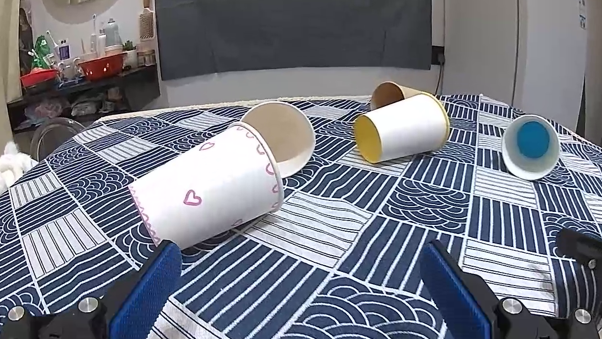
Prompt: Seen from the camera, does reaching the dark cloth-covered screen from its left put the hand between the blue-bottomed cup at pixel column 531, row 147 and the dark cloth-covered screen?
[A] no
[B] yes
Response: A

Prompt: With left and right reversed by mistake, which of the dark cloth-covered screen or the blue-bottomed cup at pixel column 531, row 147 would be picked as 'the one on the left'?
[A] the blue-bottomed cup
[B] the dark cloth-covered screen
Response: A

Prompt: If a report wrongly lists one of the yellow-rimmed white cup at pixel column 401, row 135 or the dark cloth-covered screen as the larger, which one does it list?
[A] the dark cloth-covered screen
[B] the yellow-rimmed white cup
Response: B

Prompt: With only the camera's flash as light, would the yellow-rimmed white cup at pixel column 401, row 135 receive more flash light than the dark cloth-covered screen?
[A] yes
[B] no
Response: A

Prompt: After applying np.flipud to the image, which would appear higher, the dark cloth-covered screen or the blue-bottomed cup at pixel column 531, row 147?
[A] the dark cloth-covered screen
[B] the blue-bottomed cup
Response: B

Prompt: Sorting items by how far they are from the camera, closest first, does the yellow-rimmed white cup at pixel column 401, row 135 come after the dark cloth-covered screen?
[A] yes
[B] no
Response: B

